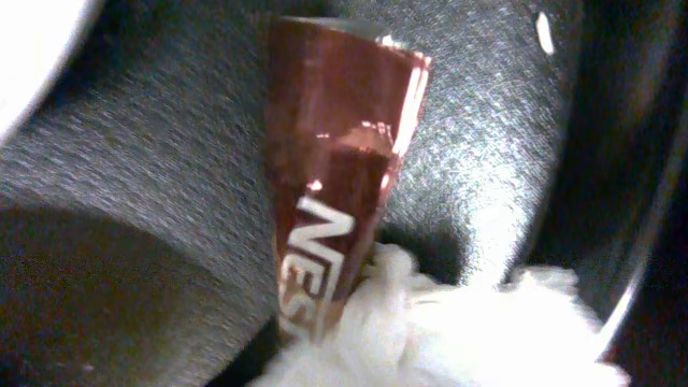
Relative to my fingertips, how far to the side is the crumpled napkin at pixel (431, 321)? 2.0 cm right.
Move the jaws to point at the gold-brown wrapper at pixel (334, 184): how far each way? 0.1 cm left, 4.6 cm up.
